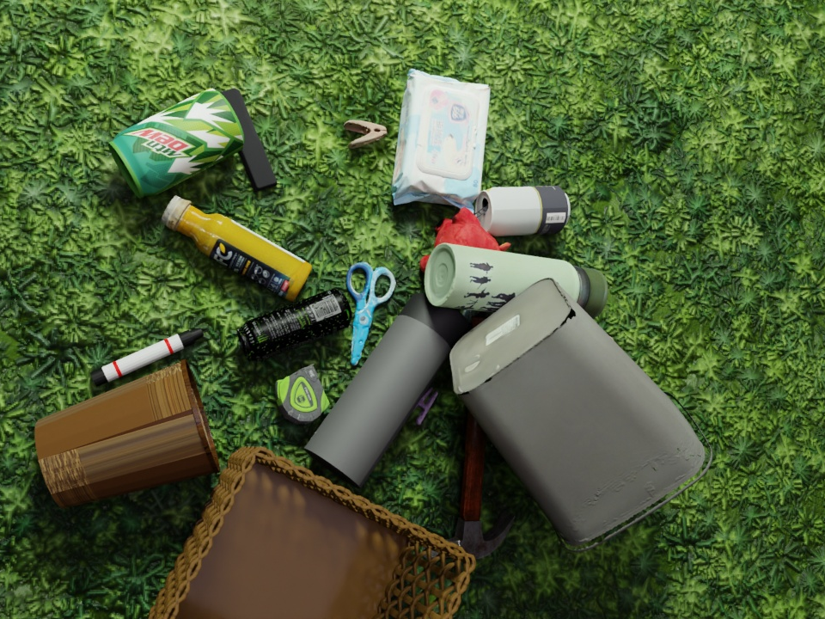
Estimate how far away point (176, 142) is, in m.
0.908
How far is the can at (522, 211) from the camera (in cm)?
105.4
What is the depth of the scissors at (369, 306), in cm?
101.0
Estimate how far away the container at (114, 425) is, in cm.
86.7
